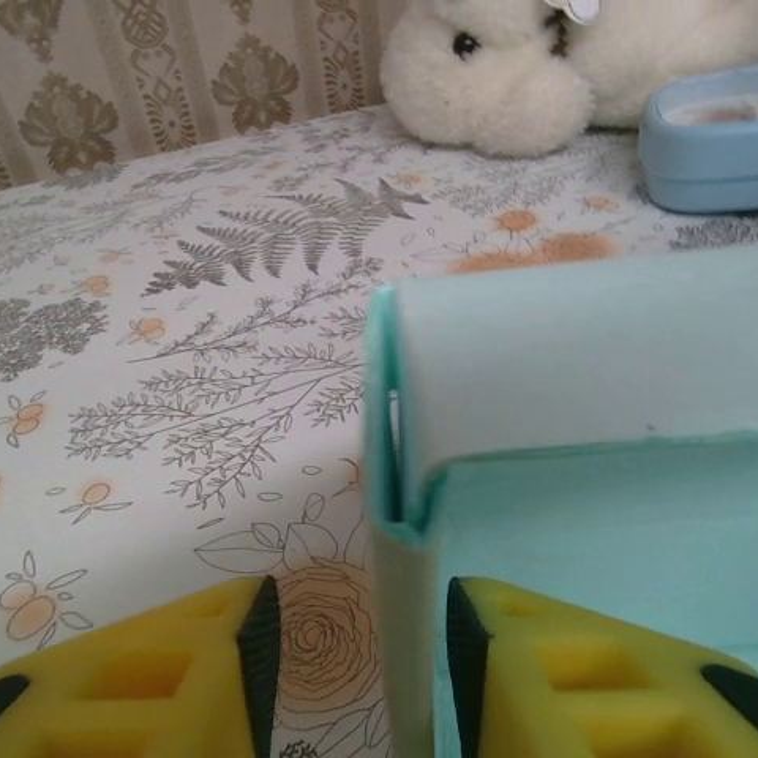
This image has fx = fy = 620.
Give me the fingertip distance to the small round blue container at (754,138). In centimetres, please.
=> Roughly 27.3 cm.
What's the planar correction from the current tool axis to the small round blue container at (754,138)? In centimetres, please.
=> 16.8 cm to the right, 5.1 cm up.
